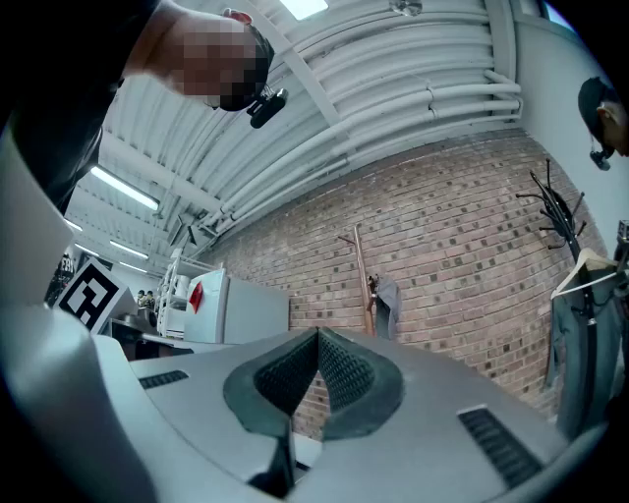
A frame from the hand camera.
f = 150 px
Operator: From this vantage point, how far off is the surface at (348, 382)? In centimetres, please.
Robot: roughly 6.4 cm
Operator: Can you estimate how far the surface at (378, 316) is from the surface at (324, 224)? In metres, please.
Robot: roughly 0.838 m
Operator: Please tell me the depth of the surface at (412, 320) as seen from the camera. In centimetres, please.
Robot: roughly 66.0 cm
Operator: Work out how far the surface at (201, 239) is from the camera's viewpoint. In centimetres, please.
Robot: roughly 223.9 cm
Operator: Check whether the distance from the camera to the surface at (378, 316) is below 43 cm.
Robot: no
